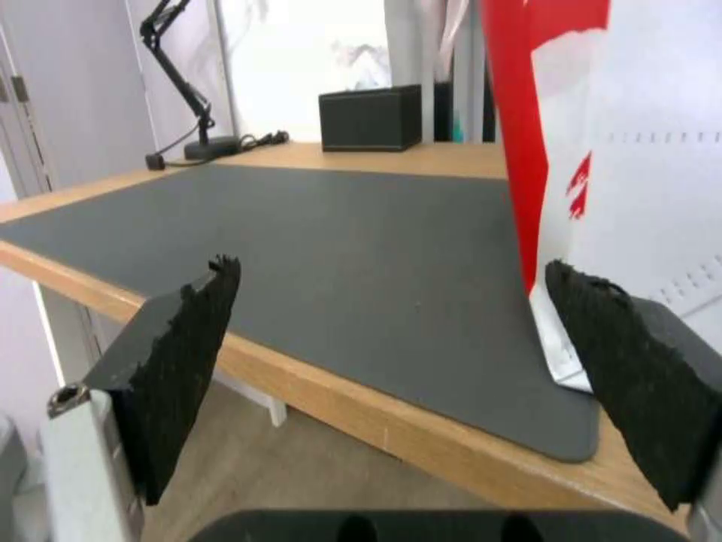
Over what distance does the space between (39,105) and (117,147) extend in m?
0.227

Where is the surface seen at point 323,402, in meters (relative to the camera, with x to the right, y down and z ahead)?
(-0.026, 0.069, 0.256)

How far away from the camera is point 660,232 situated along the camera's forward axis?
0.171 metres

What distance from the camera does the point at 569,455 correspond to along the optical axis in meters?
0.185

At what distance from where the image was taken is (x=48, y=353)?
95.5cm

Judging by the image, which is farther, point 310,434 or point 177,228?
point 310,434

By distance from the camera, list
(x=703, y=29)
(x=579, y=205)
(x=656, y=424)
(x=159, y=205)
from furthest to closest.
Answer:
1. (x=159, y=205)
2. (x=579, y=205)
3. (x=703, y=29)
4. (x=656, y=424)

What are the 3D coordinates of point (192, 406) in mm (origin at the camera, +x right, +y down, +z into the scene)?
(-44, 27, 97)

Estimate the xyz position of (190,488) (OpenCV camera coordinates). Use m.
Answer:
(-0.540, 0.522, 1.161)

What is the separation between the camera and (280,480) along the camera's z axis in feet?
3.874

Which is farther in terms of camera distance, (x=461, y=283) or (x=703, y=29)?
(x=461, y=283)

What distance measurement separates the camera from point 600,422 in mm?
199

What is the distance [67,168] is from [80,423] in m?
1.251

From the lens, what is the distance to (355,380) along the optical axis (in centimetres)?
24.5

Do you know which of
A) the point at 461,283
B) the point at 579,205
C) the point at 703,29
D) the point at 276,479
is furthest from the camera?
the point at 276,479

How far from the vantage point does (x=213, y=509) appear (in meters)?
1.108

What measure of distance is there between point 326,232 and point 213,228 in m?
0.165

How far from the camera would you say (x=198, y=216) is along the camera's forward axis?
54.5cm

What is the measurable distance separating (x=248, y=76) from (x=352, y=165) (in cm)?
55.0

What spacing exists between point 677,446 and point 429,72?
103.6 centimetres

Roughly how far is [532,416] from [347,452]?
1.130m

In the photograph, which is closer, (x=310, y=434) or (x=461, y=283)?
(x=461, y=283)

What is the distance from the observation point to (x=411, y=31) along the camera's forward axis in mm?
944
